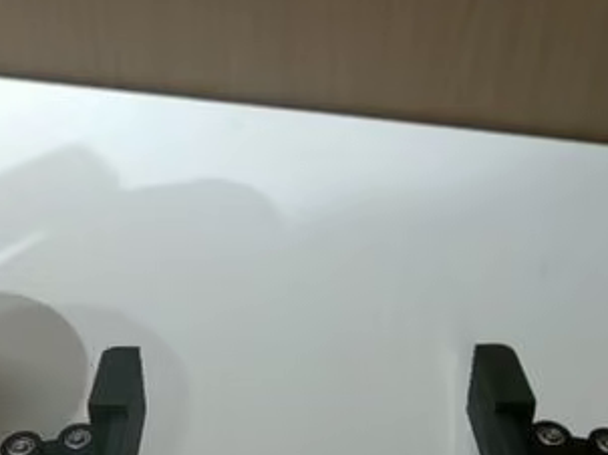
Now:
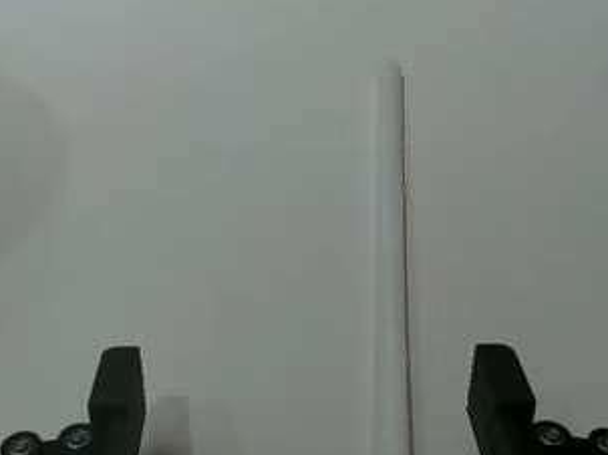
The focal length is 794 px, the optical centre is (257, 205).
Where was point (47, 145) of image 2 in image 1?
[166, 386]
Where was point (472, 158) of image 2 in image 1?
hidden
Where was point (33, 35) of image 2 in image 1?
[153, 276]
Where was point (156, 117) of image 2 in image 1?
[260, 367]
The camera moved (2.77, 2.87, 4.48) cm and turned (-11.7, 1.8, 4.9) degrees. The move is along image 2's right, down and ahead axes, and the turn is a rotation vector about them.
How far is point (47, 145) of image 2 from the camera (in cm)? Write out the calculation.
Same point in image 1: (166, 386)
Lens distortion: small
Corrected for the turn = (166, 386) rotated by (11.7, -1.8, -4.9) degrees = (152, 229)
Shift in x = 152 - 47 = 105 px
Pixels from centre = 152 - 257 = -105 px
Depth = (focal length · move right - pixels from centre · move ahead) / shift = (794 · 2.77 - (-105) · 4.48) / 105 = (2199.38 - (-470.4)) / 105 = 2669.78 / 105 = 25.4 cm
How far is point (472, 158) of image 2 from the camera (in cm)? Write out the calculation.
Same point in image 1: hidden, so can't triangulate
Depth by eye ≈ 24.9 cm
